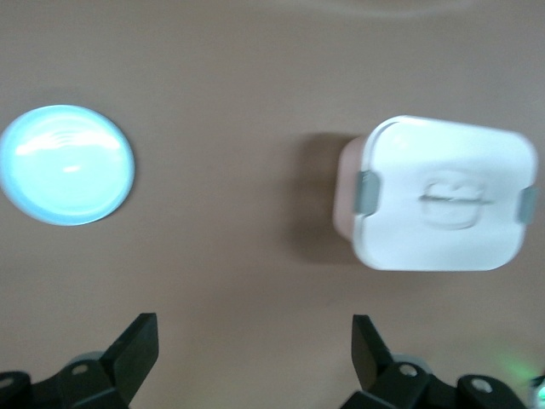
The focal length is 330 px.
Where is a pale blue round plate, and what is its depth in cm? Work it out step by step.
Location: (66, 161)
Edge pixels: (67, 105), (67, 225)
Size in the image = 225 - 105 = 120 px
Real size ≈ 18.6 cm
Distance = focal length × real size / size in the image = 330 × 18.6 / 120 = 51.2 cm
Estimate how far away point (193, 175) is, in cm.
57.4
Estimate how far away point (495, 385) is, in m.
0.094
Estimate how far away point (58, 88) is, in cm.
50.5
